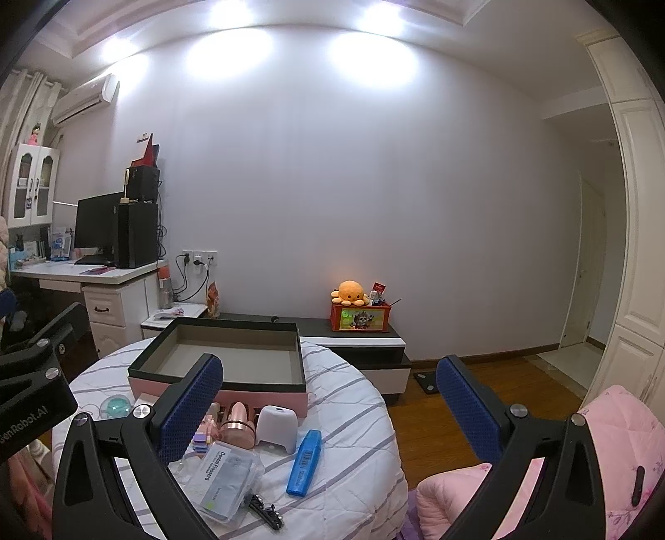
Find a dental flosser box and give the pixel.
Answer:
(222, 479)

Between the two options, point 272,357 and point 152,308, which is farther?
point 152,308

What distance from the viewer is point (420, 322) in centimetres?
173.9

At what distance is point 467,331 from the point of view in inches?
71.25

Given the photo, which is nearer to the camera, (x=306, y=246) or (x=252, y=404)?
(x=252, y=404)

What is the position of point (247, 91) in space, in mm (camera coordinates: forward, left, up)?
(1263, 526, 1263)

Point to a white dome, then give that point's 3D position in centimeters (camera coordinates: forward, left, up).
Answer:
(276, 423), at (27.3, 6.2, -16.8)

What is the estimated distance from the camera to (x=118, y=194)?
1153 mm

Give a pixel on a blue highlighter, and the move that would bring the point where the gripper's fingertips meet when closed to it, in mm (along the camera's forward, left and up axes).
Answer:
[305,461], offset (115, 26, -167)

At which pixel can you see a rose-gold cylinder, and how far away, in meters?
[236, 425], 0.261 meters

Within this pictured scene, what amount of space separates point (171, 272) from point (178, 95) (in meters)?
1.271

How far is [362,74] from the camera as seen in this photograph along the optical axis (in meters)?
1.309

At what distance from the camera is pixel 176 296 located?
4.912 feet

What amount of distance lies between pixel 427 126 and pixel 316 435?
1869 millimetres

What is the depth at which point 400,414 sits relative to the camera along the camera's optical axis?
1285mm

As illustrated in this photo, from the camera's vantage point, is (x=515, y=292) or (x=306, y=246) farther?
(x=515, y=292)

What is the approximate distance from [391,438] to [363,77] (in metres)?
1.927

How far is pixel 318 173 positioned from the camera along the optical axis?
144.8 centimetres

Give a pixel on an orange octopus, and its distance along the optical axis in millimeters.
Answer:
(350, 291), 1414 millimeters

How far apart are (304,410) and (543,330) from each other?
2.823 metres

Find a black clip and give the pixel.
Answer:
(264, 512)

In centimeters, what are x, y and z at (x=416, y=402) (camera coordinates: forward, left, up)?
(140.2, -54.8, -72.7)

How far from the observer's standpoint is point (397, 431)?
1.146m
